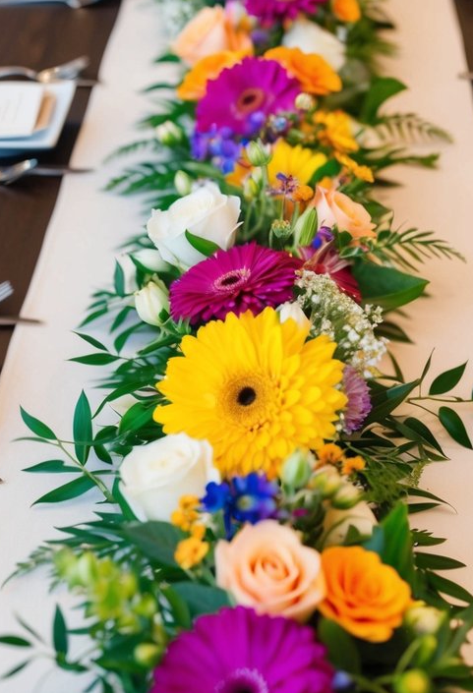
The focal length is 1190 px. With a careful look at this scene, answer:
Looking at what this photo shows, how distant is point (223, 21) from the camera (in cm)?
174

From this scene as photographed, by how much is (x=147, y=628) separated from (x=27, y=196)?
0.98 m

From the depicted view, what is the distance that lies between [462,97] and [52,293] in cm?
84

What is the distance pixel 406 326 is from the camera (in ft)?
4.85

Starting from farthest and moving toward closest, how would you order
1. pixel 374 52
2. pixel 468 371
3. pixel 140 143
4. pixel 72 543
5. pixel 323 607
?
pixel 374 52 > pixel 140 143 > pixel 468 371 > pixel 72 543 > pixel 323 607

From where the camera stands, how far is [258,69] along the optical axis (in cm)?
151

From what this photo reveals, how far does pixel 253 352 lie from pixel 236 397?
4 cm

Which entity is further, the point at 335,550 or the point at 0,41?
the point at 0,41

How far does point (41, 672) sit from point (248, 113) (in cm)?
74

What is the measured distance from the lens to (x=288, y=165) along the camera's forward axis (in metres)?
1.40

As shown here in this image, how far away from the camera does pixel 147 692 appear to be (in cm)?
92

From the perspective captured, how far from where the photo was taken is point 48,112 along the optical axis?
1886mm

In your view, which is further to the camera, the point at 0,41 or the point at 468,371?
the point at 0,41

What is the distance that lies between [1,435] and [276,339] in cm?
41

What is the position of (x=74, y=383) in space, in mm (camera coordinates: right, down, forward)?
(-187, 42, 1391)

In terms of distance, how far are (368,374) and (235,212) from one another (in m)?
0.22

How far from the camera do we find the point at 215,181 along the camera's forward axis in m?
1.49

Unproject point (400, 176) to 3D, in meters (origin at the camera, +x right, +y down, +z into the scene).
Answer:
(0.25, -0.26, 1.79)

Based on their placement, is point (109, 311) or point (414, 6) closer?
point (109, 311)

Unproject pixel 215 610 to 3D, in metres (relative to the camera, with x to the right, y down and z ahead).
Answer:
(-0.02, 0.20, 0.92)

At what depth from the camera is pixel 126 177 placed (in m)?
1.70

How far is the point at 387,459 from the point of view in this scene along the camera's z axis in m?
1.21

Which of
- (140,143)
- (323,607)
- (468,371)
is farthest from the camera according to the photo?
(140,143)
